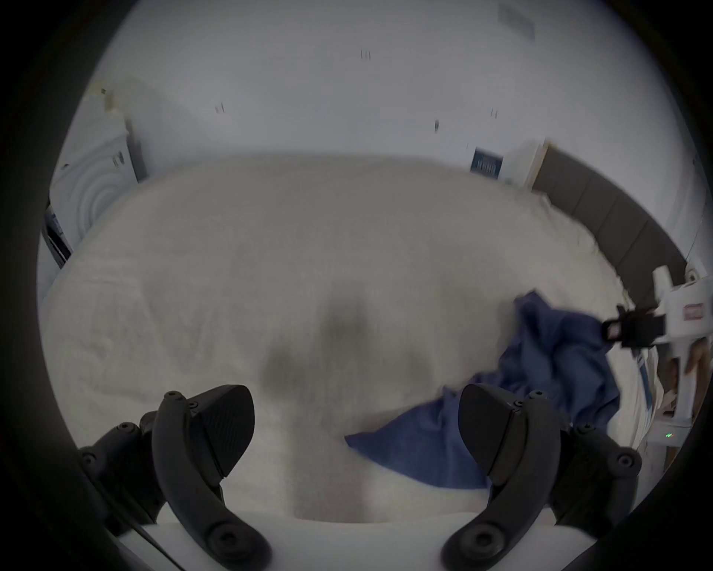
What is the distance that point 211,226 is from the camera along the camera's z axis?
0.312 meters

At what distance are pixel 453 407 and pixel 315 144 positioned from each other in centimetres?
99.3

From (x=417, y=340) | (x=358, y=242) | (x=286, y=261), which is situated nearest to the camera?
(x=417, y=340)

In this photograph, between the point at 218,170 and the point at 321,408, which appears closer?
the point at 321,408

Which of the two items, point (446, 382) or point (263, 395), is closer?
point (263, 395)

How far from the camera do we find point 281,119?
677 millimetres

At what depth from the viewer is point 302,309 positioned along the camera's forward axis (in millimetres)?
221

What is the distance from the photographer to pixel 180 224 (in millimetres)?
315

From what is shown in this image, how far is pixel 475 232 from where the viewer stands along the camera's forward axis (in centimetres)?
36.9

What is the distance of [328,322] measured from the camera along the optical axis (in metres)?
0.214

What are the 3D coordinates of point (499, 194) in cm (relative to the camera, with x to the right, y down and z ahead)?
(49.3, -31.7, 57.9)

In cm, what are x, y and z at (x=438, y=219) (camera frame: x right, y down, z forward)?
(16.0, -13.1, 38.2)

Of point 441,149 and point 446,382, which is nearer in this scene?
point 446,382

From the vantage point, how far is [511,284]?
0.280m

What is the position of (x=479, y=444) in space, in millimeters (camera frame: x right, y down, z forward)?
(50, 65, 60)

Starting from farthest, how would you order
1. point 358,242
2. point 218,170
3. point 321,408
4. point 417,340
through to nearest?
point 218,170
point 358,242
point 417,340
point 321,408

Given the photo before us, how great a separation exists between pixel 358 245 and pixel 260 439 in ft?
0.865

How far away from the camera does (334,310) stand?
0.736 feet

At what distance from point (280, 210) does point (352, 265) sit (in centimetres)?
19.4

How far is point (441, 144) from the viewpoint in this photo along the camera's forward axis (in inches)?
29.96

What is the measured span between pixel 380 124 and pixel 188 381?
0.994 metres

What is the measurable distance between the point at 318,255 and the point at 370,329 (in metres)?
0.128

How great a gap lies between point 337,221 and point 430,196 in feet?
0.868
